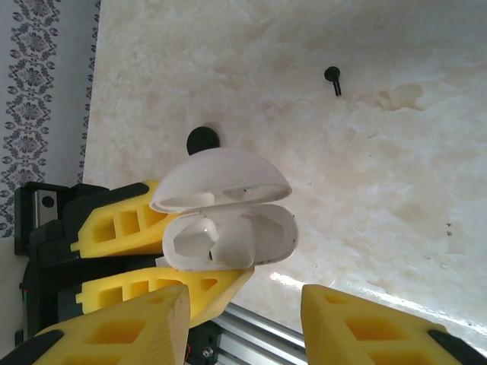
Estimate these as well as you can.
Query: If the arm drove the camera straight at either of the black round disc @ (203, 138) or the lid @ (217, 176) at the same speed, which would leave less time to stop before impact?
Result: The lid
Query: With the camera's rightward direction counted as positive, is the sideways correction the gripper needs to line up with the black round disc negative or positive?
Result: Negative
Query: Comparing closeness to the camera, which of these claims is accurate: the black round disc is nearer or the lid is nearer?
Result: The lid is nearer
